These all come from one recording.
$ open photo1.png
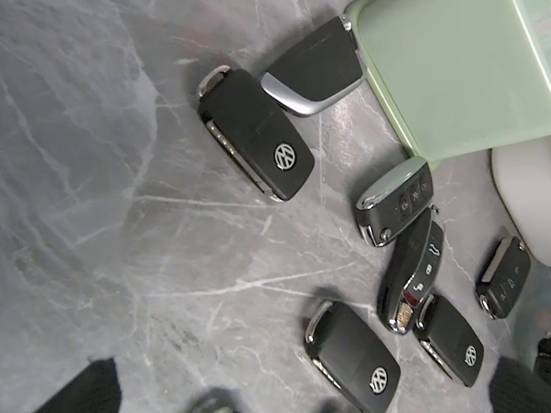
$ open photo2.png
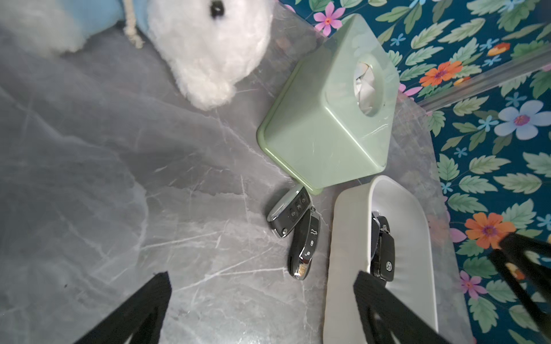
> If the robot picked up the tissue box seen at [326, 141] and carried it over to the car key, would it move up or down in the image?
Down
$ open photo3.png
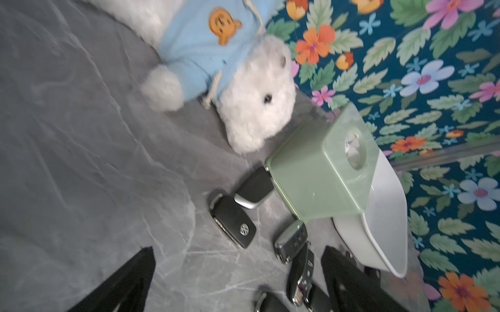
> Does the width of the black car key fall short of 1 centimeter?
No
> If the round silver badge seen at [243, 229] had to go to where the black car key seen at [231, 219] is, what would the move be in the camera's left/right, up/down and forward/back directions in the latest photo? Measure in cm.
Left 1.5 centimeters / up 1.3 centimeters / back 0.4 centimeters
